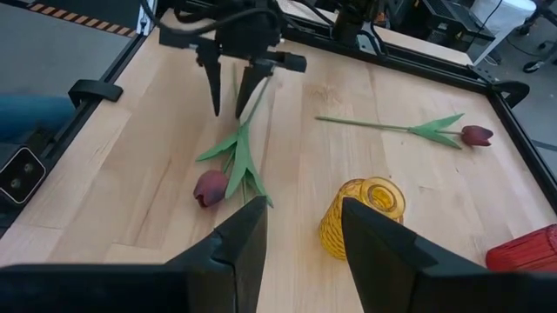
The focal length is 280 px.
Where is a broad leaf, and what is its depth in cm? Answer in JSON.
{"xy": [229, 142], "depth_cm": 38.1}
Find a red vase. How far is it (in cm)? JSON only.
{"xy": [526, 253], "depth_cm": 32.4}
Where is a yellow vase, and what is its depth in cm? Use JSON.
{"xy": [374, 190], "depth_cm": 27.1}
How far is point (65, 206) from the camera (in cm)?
28.5
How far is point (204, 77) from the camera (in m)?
0.452
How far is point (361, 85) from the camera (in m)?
0.548
